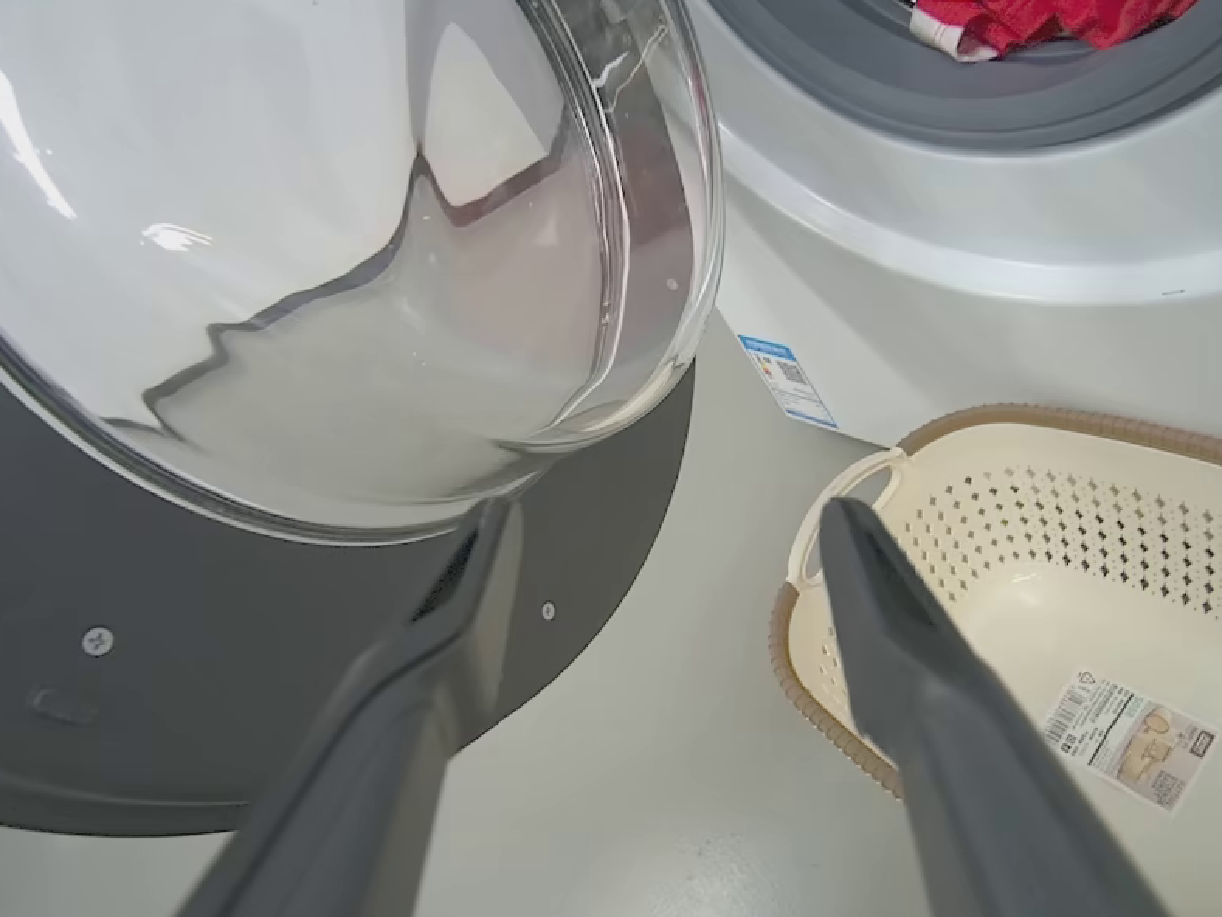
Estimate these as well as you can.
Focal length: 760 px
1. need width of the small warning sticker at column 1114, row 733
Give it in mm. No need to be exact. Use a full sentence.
The span of the small warning sticker at column 1114, row 733 from edge to edge is 56 millimeters.
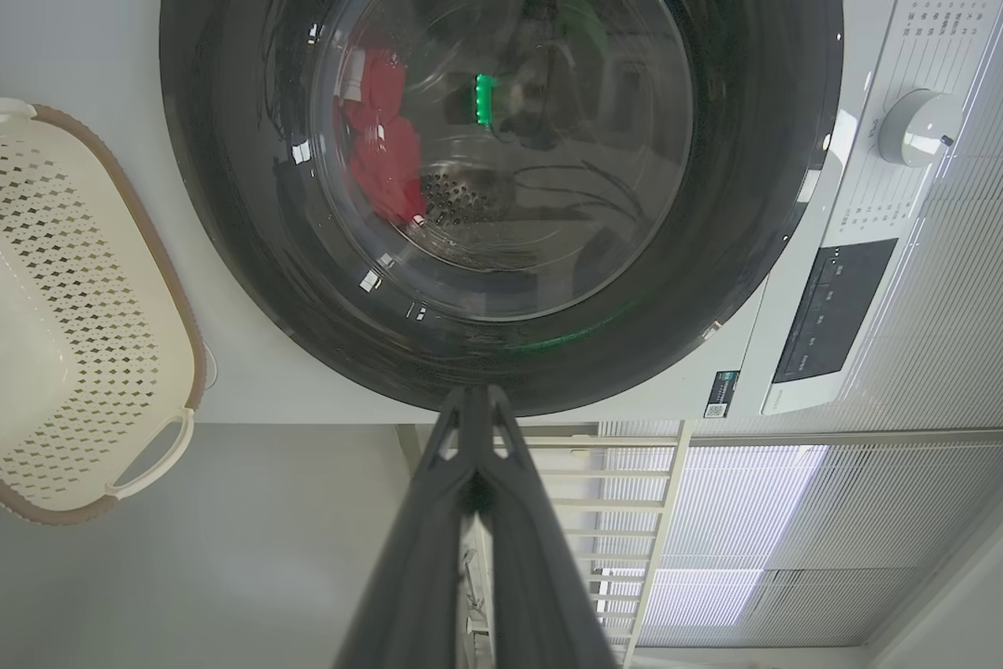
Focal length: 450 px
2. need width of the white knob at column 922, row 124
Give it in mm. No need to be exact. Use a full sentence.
The span of the white knob at column 922, row 124 from edge to edge is 53 millimeters.
